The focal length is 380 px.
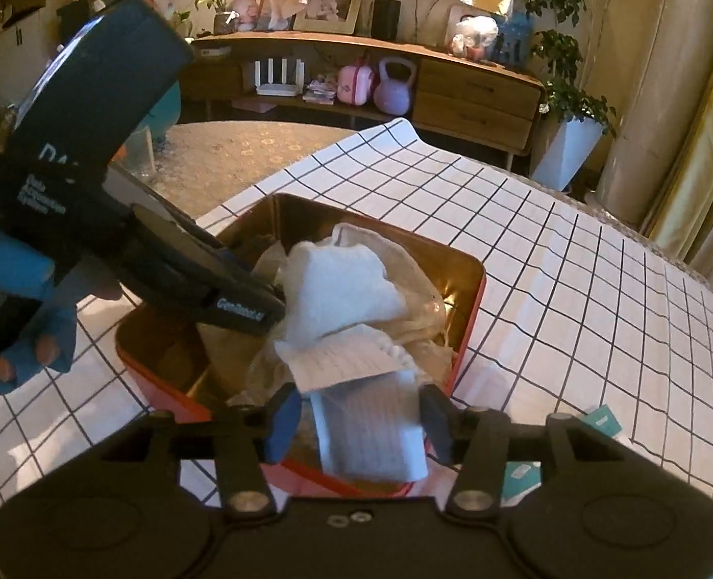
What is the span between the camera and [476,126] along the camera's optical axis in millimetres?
1438

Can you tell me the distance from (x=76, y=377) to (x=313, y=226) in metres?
0.225

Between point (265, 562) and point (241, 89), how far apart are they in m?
2.033

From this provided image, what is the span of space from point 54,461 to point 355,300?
23.1 centimetres

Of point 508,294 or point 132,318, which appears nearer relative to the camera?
point 132,318

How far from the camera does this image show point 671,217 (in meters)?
1.079

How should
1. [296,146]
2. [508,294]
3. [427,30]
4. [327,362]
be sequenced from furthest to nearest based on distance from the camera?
[427,30], [296,146], [508,294], [327,362]

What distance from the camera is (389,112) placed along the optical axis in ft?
5.066

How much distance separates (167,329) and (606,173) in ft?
5.866

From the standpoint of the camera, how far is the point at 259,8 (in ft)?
5.071

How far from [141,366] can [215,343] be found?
0.062 metres

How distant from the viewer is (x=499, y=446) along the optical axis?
74 mm

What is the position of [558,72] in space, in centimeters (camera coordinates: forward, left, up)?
(127.7, -86.3, 94.9)

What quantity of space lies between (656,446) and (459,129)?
1501mm

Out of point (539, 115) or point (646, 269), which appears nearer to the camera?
point (646, 269)

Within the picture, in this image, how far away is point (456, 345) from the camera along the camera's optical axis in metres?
0.254

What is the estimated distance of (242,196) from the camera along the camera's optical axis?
39.5 centimetres

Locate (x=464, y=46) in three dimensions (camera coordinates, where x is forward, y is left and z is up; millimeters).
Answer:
(1317, -447, 1025)

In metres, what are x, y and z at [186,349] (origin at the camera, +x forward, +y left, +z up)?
(0.246, 0.120, -0.041)

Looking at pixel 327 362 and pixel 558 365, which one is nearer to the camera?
pixel 327 362

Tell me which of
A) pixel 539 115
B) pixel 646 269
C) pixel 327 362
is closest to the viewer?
pixel 327 362

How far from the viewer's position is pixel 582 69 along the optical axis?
123.8 cm

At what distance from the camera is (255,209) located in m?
0.288
